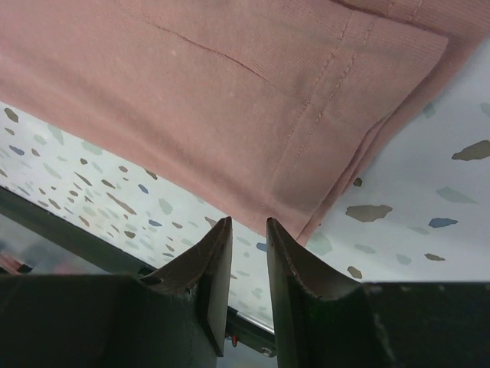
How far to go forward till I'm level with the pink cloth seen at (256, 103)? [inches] 1.0 in more.
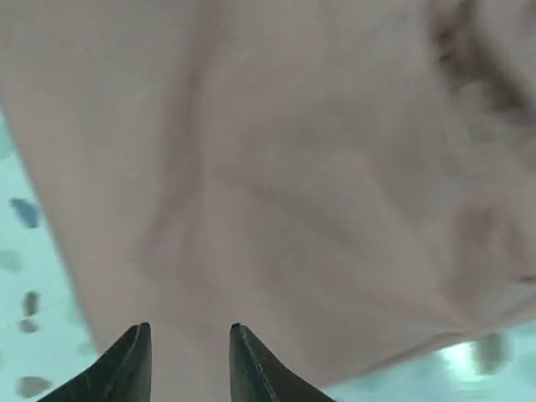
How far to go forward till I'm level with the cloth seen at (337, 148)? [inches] 4.2 in more.
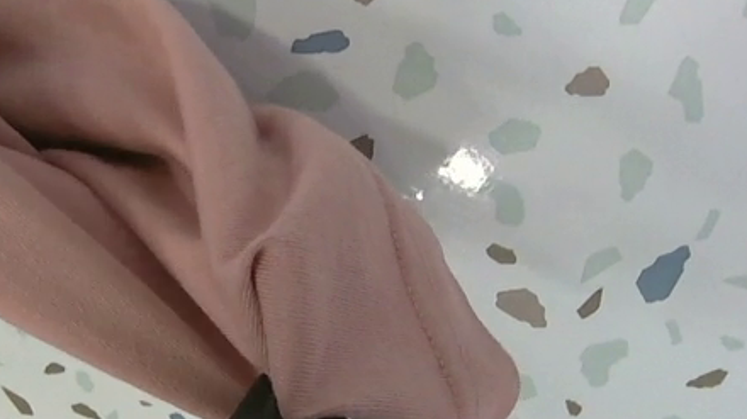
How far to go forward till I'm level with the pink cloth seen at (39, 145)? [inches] 3.2 in more.
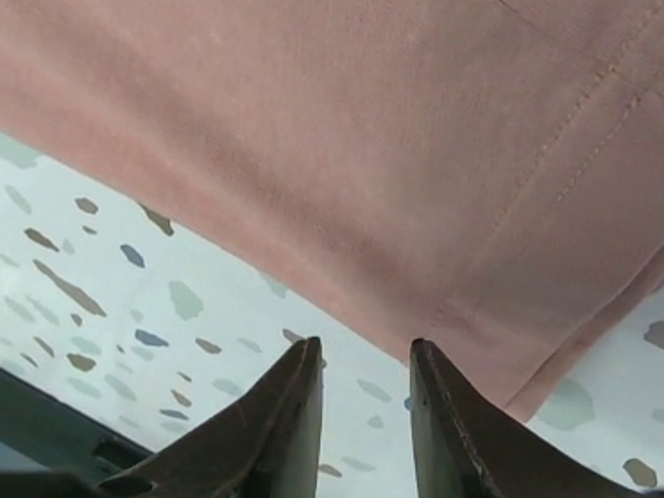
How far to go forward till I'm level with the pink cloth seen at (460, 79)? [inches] 0.9 in more.
